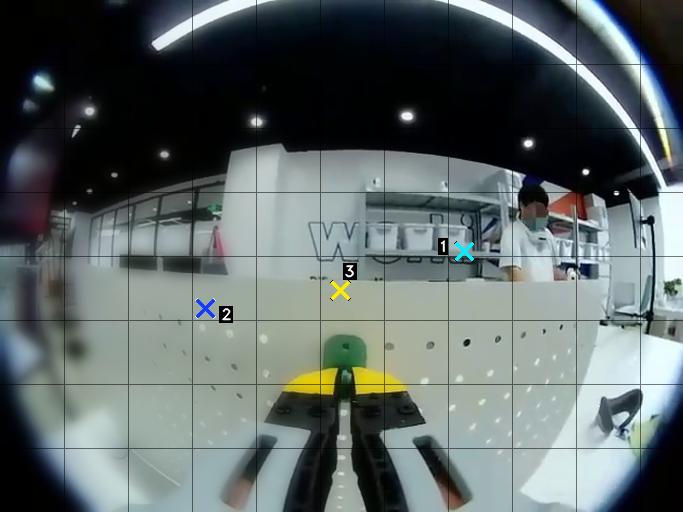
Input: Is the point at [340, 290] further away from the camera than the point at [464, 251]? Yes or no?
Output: No.
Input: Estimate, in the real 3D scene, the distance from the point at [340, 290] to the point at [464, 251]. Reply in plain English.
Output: My estimate is 2164mm.
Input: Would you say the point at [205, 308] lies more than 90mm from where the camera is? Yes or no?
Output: Yes.
